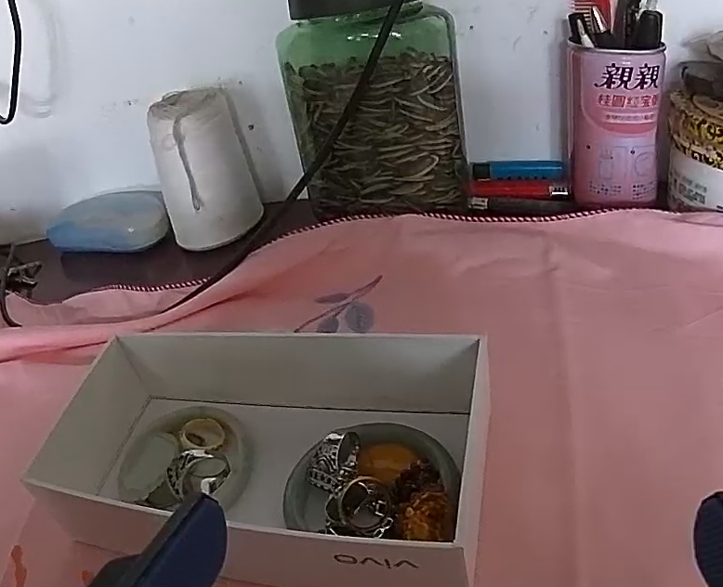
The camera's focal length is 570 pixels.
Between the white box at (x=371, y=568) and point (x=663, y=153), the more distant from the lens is point (x=663, y=153).
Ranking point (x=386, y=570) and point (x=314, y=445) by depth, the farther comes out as point (x=314, y=445).
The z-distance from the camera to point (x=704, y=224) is 297 millimeters.
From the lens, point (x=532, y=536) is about 188 millimeters away.
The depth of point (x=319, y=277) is 346 millimeters.
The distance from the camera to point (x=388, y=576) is 165 millimeters.
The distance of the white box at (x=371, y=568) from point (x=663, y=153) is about 331 millimeters.
